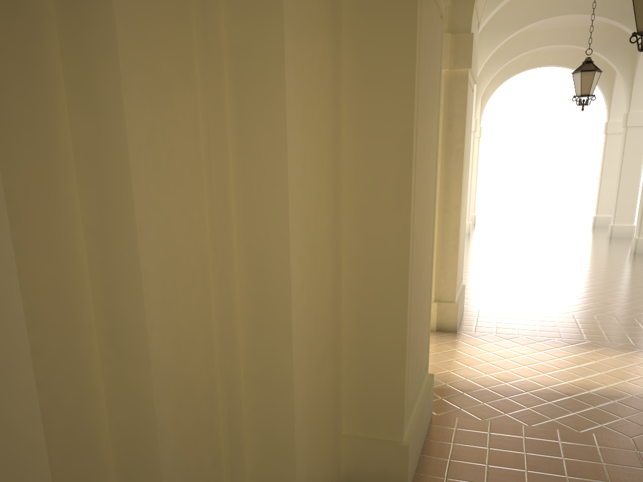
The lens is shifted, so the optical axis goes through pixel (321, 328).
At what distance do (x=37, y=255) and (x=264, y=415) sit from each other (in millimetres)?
1501

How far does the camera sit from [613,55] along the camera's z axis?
17.4 m

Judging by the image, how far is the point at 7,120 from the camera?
1.84m

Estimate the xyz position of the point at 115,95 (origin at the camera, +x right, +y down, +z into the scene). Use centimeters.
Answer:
(-76, -85, 201)

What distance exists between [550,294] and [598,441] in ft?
20.4

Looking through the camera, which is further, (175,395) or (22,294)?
(175,395)

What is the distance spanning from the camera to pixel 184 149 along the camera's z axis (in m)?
2.41

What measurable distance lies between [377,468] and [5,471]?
8.27 feet

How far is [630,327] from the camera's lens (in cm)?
825

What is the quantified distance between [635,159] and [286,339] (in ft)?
62.6

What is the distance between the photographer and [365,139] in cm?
349

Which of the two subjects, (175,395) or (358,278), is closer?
(175,395)

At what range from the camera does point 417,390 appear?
4.65 meters

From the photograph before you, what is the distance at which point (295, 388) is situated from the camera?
3012mm

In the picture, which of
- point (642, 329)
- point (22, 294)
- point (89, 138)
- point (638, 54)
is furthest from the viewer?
point (638, 54)

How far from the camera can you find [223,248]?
9.00ft

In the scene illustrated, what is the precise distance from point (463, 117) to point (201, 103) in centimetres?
577

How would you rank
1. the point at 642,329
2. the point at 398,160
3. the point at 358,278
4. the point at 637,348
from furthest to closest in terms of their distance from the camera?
the point at 642,329, the point at 637,348, the point at 358,278, the point at 398,160

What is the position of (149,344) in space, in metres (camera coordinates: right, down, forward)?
(-0.71, 0.06, 2.27)

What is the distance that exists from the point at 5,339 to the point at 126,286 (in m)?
0.48

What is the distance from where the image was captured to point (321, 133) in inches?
123

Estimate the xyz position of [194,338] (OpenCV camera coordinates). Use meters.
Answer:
(-0.60, 0.05, 2.62)
